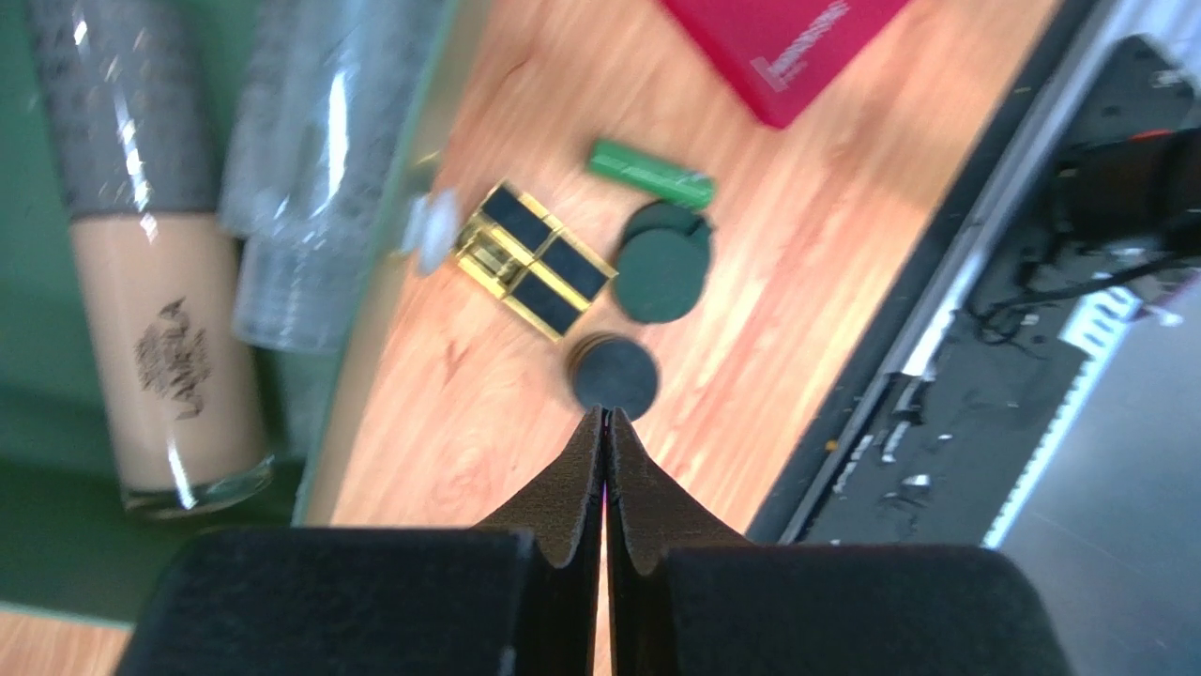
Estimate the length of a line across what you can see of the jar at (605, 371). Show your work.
True size ≈ 4.7 cm
Edge pixels: (570, 363), (658, 384)
Size in pixels = sqrt((658 - 570)^2 + (384 - 363)^2) = 90 px
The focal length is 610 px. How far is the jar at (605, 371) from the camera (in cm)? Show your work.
Distance from the camera = focal length * true size / size in pixels = 610 * 4.7 / 90 = 31.9 cm
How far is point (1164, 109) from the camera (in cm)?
37.9
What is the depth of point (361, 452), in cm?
32.1
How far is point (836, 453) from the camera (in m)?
0.38
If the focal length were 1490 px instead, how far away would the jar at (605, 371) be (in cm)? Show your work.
Distance from the camera = focal length * true size / size in pixels = 1490 * 4.7 / 90 = 77.8 cm
